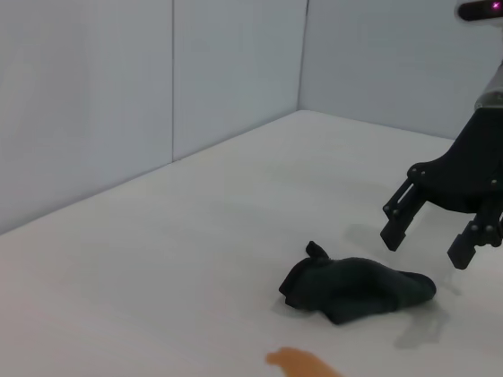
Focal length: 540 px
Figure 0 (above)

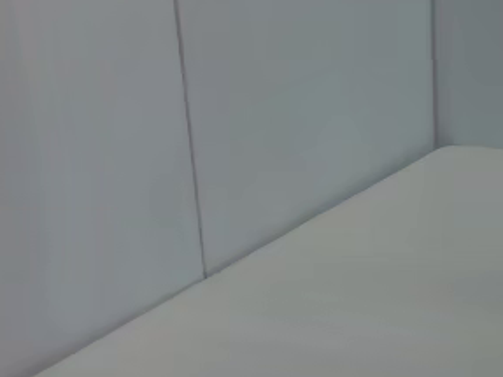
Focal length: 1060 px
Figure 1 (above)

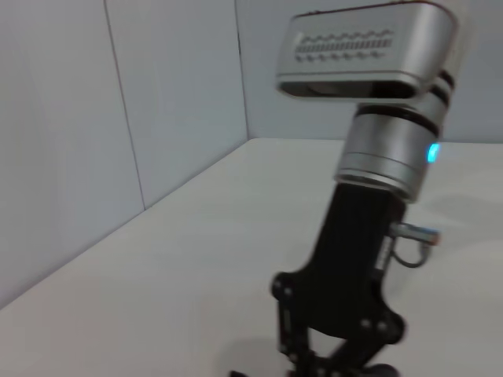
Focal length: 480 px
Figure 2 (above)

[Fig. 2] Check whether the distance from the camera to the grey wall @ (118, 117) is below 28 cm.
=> no
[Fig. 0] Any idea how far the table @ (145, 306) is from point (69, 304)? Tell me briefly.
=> About 6.4 cm, straight-line.
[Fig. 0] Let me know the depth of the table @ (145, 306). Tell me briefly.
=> 46.9 cm, roughly.
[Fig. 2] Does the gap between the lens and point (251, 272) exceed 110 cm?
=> no
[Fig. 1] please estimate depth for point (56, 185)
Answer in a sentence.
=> It's about 64.7 cm away.
